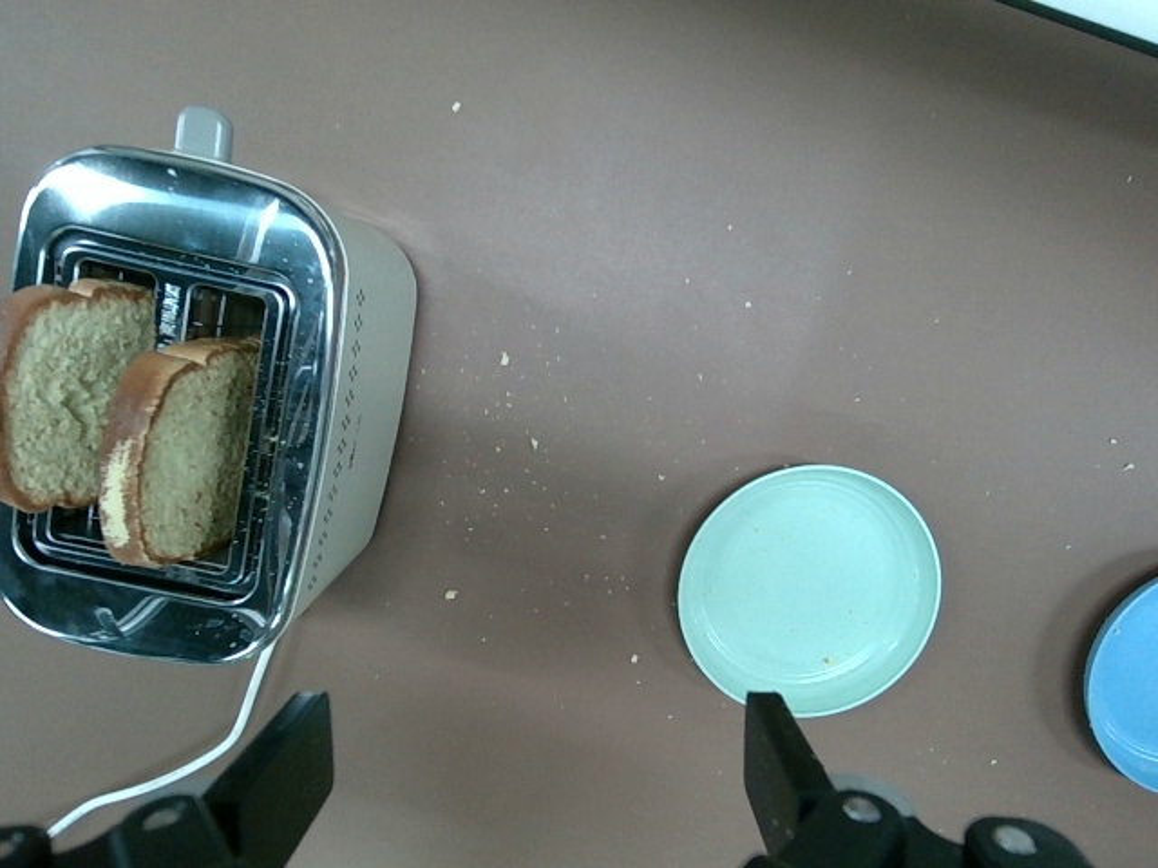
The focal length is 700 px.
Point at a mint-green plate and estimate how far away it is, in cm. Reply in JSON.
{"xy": [809, 579], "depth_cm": 53.8}
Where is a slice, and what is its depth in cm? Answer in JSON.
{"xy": [69, 342], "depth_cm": 30.6}
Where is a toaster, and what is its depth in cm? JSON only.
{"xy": [239, 254], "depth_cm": 32.1}
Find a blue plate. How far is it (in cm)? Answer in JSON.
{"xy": [1124, 660], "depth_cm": 55.0}
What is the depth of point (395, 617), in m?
0.542
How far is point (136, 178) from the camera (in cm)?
31.4
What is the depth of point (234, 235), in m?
0.319
